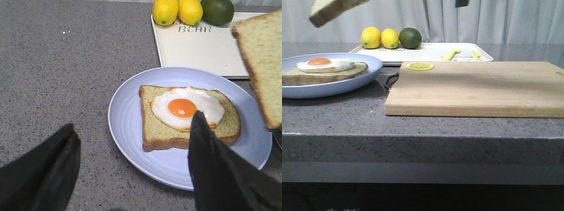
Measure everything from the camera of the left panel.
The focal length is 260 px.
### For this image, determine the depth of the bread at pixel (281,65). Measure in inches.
10.3 inches

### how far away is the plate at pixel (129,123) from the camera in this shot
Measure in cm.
38.5 centimetres

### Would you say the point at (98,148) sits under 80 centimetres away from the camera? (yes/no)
yes

